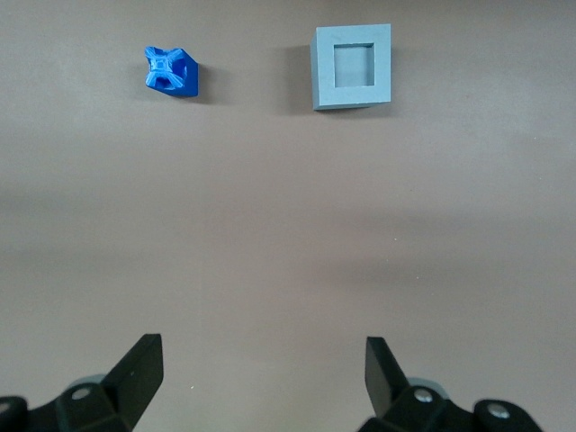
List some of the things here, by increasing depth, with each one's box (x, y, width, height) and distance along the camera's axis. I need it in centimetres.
blue plastic object: [145, 46, 54, 50]; 41.4 cm
light blue square box: [310, 24, 82, 87]; 43.2 cm

